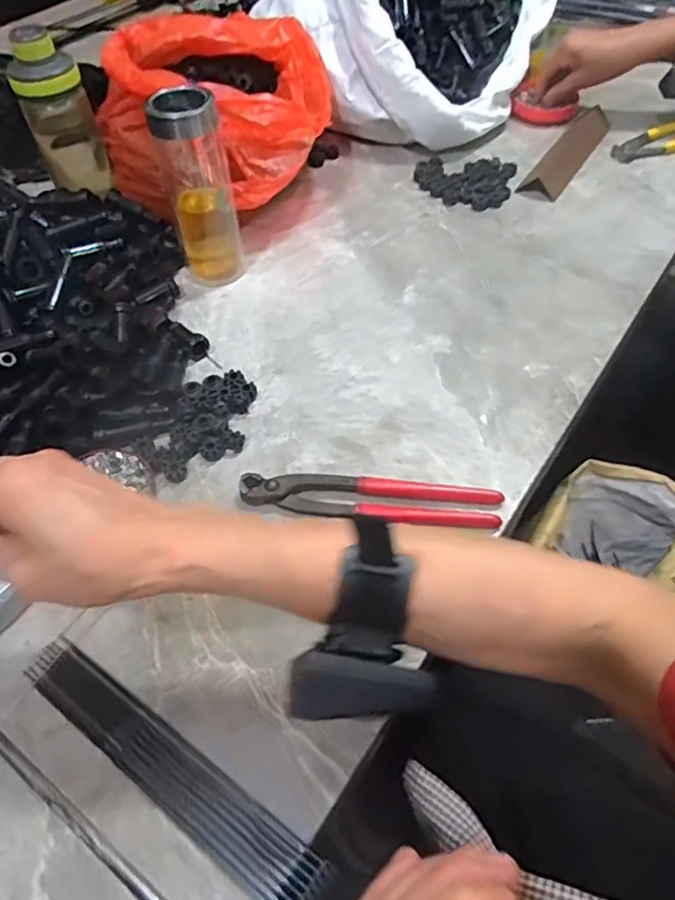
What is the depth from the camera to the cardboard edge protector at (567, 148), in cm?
76.0
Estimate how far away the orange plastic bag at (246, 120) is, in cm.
69.7
